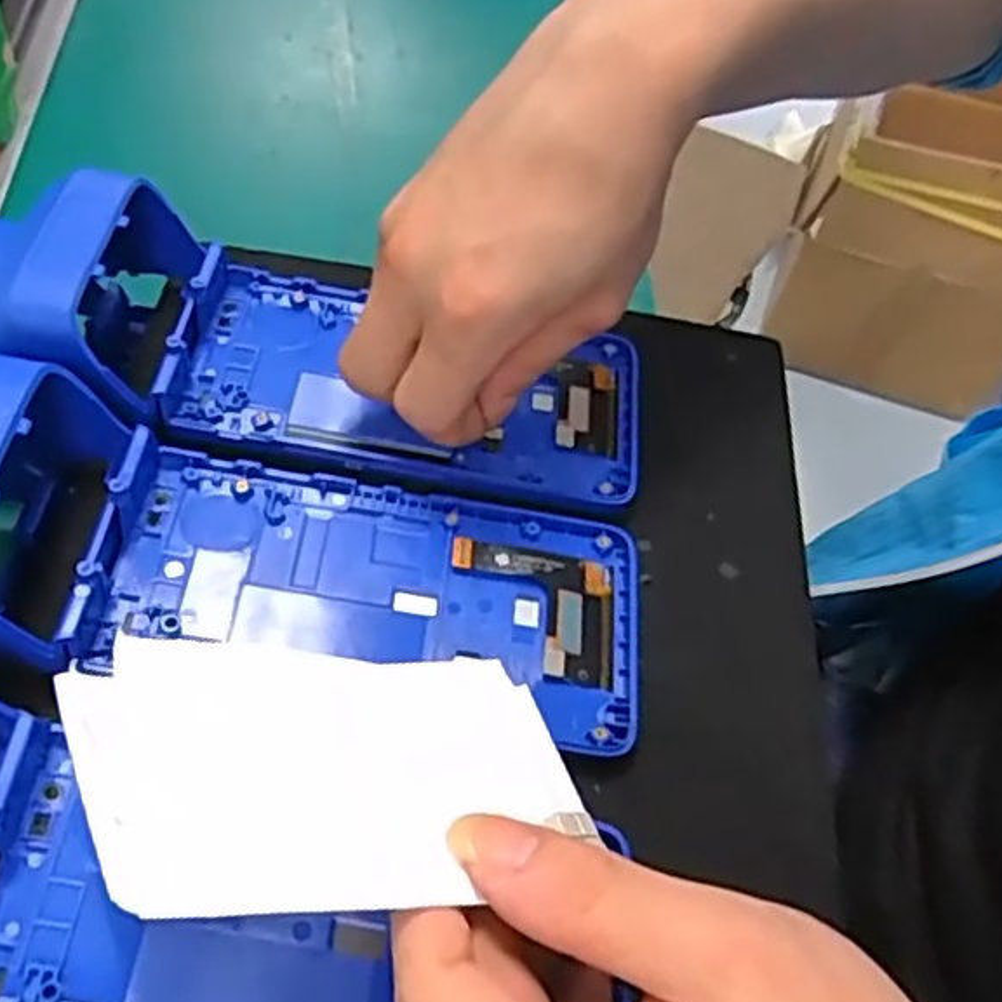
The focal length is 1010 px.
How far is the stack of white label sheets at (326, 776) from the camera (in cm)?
22.6
